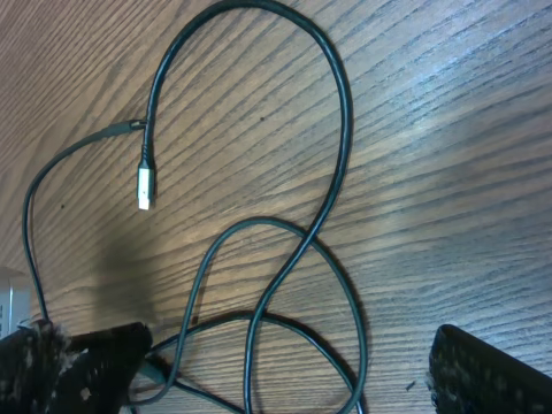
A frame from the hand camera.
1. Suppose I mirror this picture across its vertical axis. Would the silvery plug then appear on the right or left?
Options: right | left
right
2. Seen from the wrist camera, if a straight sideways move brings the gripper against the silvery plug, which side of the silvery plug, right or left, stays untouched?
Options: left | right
left
